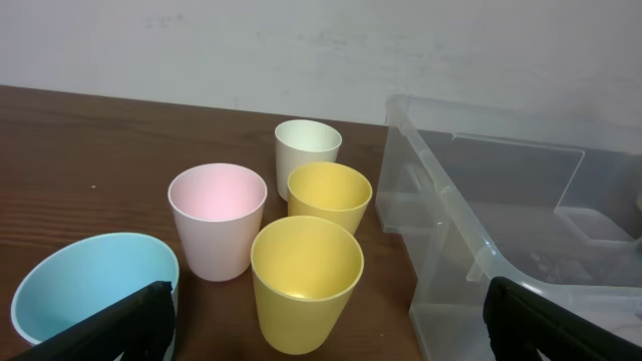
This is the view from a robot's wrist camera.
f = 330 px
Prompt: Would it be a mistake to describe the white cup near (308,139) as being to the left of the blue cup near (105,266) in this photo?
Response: yes

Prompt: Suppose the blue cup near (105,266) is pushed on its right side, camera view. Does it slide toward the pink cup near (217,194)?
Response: no

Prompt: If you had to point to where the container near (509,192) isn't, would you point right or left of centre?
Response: left

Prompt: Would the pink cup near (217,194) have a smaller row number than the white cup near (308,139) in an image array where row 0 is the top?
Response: no

